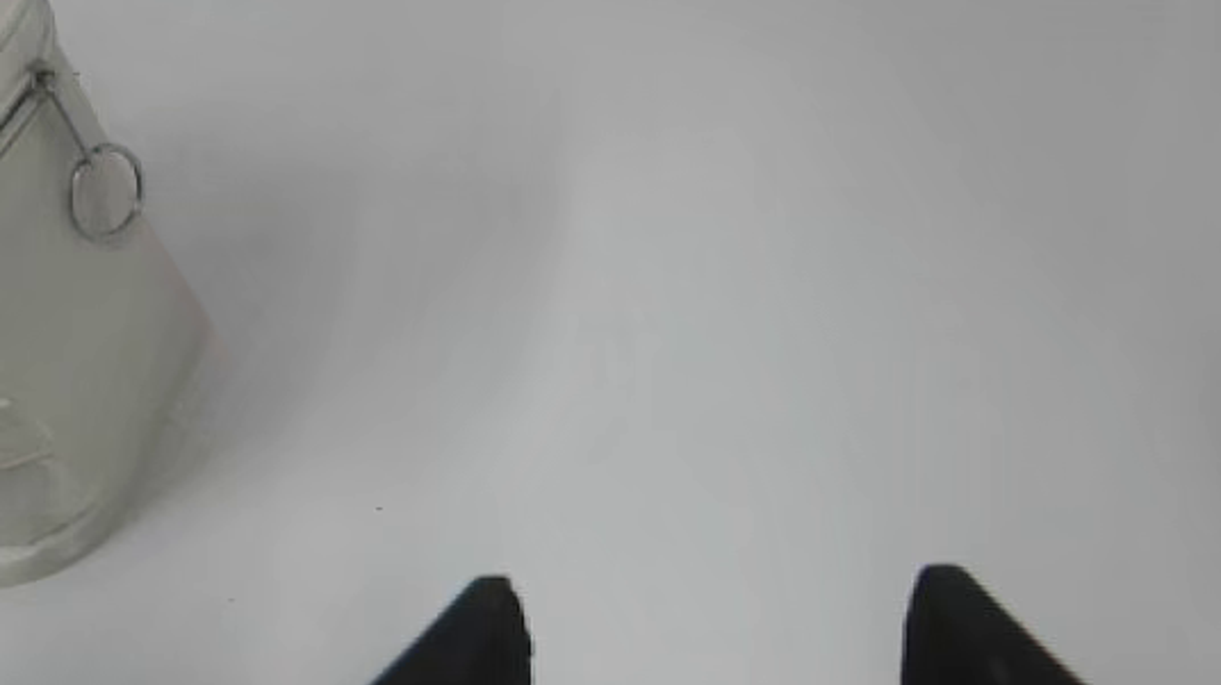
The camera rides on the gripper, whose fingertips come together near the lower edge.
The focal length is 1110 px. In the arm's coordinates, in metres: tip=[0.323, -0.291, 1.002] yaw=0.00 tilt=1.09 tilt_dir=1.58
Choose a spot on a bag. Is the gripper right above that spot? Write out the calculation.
Bag: at (69, 358)
Going straight down, the gripper lands: below the picture
Error right in the picture ≈ -0.204 m
Error up in the picture ≈ 0.188 m
Picture right, in the arm's axes = (cos(yaw), sin(yaw)) = (cos(0.00), sin(0.00)) = (1.000, 0.000)
Picture up, in the arm's axes = (-sin(yaw), cos(yaw)) = (0.000, 1.000)
Move = error right × picture right + error up × picture up = -0.204 × (1.000, 0.000) + 0.188 × (0.000, 1.000) = (-0.204, 0.188) m
Target = tip + move = (0.323, -0.291) + (-0.204, 0.188) = (0.119, -0.103) m
Distance to move = √((-0.204)² + 0.188²) = 0.277 m
Lined up (within 0.02 m)? 0.277 ≥ 0.02, so no
